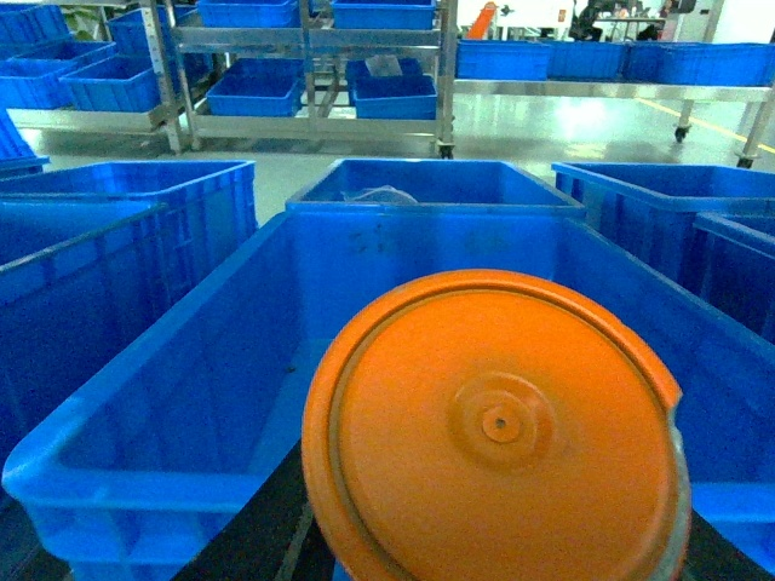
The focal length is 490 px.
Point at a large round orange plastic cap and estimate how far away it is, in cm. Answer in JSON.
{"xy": [488, 438], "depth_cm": 6.3}
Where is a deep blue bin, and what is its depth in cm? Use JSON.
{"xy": [644, 206], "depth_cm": 62.2}
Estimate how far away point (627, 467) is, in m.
0.06
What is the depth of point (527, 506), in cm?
6.2
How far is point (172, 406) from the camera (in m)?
0.25
